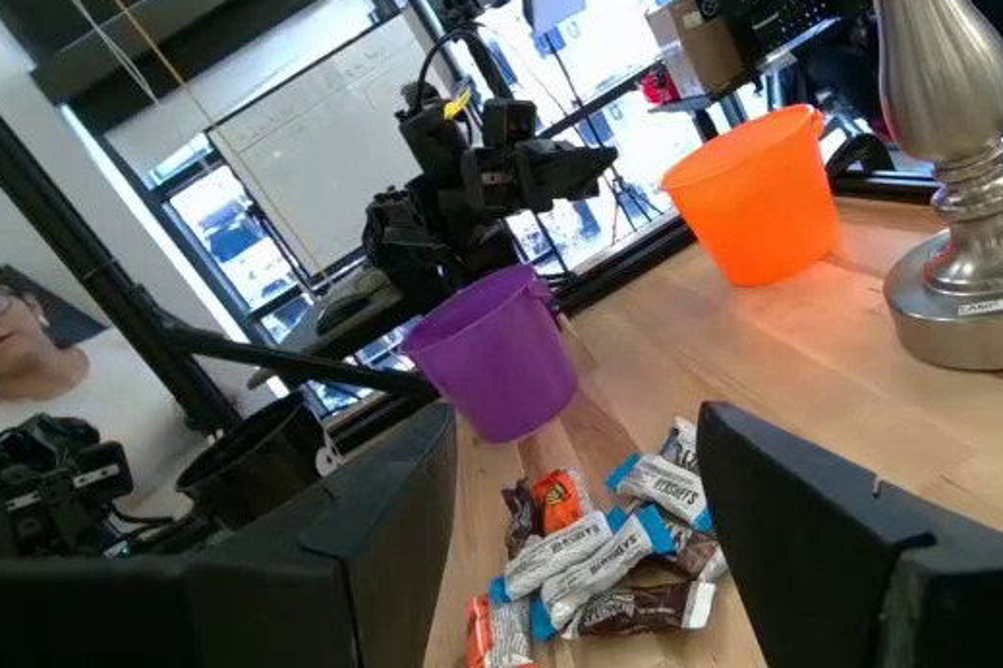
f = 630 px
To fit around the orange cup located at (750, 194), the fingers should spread 12 centimeters.
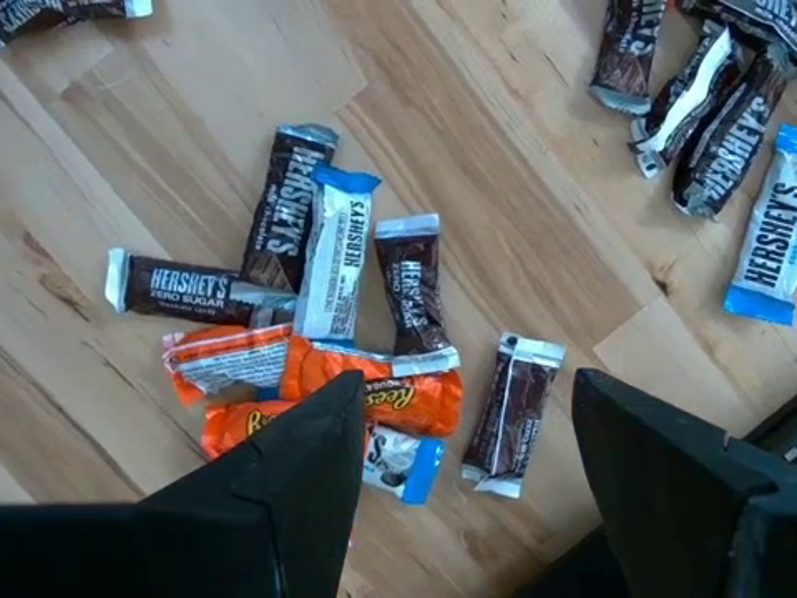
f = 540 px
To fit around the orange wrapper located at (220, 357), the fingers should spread 3 centimeters.
